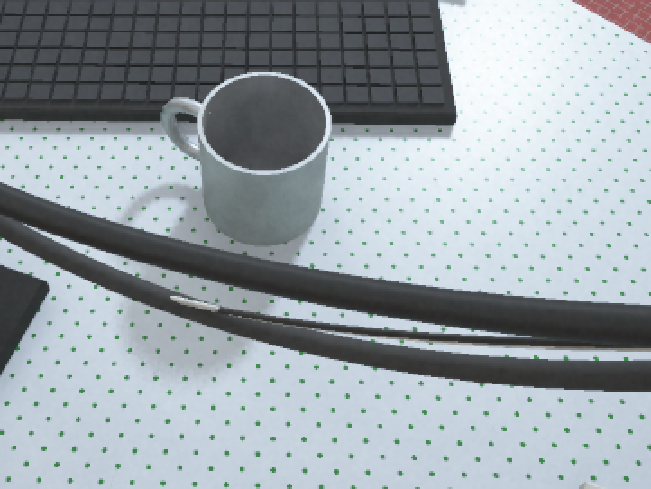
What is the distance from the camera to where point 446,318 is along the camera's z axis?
309mm

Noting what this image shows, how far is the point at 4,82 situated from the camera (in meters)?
0.616

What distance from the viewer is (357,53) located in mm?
654

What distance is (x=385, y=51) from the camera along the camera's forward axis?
2.155ft

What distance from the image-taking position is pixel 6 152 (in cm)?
59.9

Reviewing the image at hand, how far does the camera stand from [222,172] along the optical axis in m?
0.512
